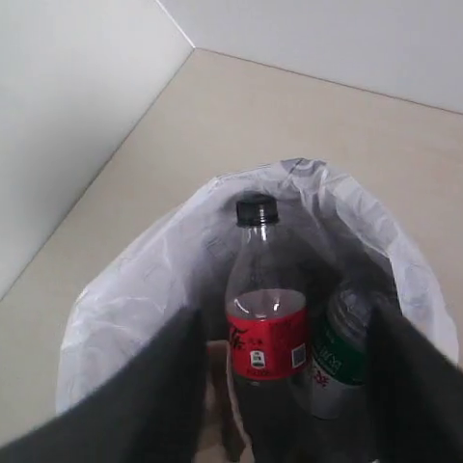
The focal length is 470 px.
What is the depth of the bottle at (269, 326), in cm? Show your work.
Real size: about 5.7 cm
Edges: (229, 331), (307, 322)
Size in pixels = sqrt((307 - 229)^2 + (331 - 322)^2) = 79 px
Depth = focal length * real size / size in pixels = 470 * 5.7 / 79 = 33.9 cm
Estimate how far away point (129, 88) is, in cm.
80.5
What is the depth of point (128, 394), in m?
0.101
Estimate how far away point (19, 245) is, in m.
0.776
